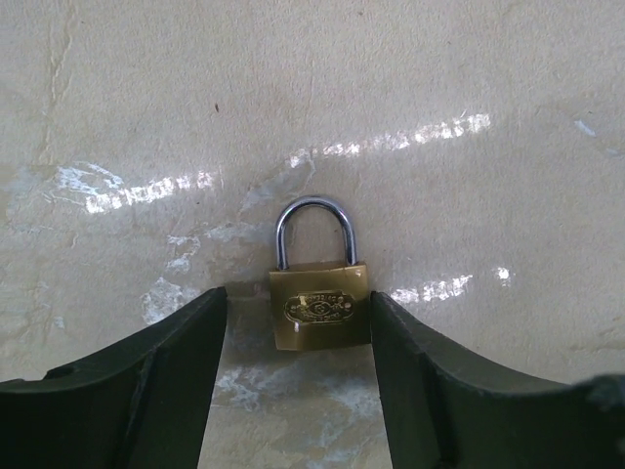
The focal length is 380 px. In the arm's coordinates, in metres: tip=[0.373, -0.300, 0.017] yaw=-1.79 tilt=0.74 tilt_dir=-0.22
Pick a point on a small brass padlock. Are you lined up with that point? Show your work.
Small brass padlock: at (321, 311)
Spot straight below the gripper: (297, 300)
Gap right in the picture ~ 0.010 m
Gap up in the picture ~ -0.002 m
Picture right, in the arm's axes = (cos(yaw), sin(yaw)) = (cos(-1.79), sin(-1.79)) = (-0.217, -0.976)
Picture up, in the arm's axes = (-sin(yaw), cos(yaw)) = (0.976, -0.217)
Move = gap right * picture right + gap up * picture up = 0.010 * (-0.217, -0.976) + (-0.002) * (0.976, -0.217) = (-0.004, -0.009) m
Target = tip + move = (0.373, -0.300) + (-0.004, -0.009) = (0.369, -0.309) m
Distance to move = sqrt((-0.004)**2 + (-0.009)**2) = 0.010 m
Lined up (within 0.02 m)? 0.010 < 0.02, so yes
